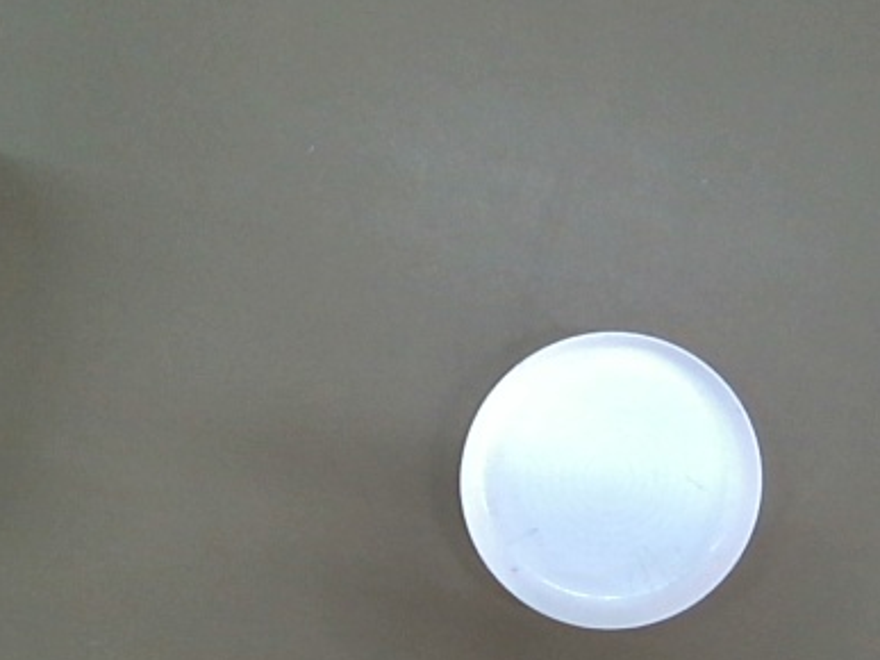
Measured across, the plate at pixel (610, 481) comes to 7 in.
